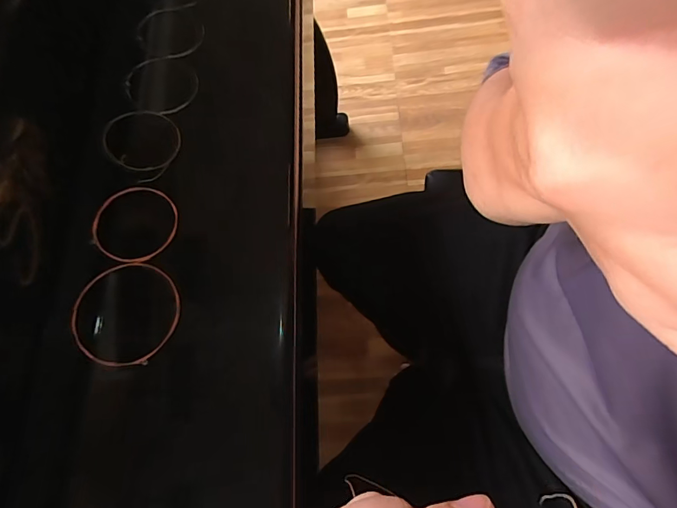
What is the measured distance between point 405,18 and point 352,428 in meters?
1.36

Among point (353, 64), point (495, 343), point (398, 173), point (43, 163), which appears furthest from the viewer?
point (353, 64)

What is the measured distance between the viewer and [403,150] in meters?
1.25

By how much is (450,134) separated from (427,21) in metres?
0.48

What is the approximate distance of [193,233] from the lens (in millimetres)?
1032

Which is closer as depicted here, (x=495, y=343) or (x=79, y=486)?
(x=495, y=343)

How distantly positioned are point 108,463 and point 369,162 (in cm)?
106.8

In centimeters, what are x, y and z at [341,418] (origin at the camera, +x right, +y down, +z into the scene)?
(0.8, 42.0, 103.4)

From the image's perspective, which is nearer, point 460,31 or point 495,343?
point 495,343

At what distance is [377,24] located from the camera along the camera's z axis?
143.6cm

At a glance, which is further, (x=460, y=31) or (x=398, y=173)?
(x=460, y=31)

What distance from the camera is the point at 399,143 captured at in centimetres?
126.3

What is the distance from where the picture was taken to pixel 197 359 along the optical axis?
1.11m

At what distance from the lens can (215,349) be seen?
3.679 feet

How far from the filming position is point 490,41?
141.9cm

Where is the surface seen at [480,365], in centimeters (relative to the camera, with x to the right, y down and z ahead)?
(16.8, 13.2, 48.1)

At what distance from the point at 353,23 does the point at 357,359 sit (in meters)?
1.17

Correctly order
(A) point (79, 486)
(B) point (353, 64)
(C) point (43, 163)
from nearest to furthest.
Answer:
(C) point (43, 163), (A) point (79, 486), (B) point (353, 64)

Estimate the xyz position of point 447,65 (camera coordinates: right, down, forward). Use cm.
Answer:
(36.6, -63.1, 136.0)

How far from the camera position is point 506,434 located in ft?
1.42

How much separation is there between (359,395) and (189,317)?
486 mm

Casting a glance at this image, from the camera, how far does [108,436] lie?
3.349 feet

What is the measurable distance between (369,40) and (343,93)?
0.795 feet
